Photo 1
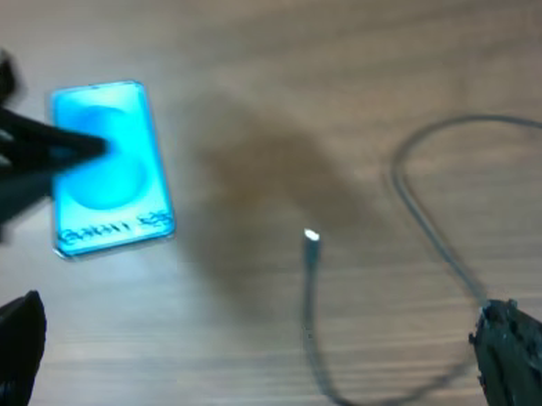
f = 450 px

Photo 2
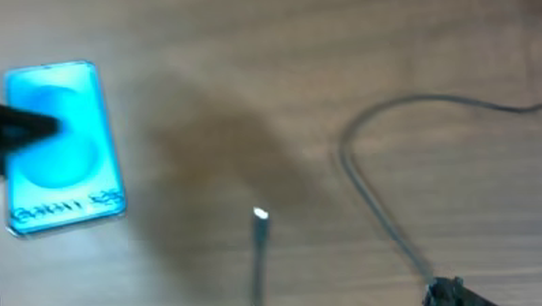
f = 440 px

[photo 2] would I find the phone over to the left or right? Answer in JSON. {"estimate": "left"}
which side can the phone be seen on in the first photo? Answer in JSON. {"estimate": "left"}
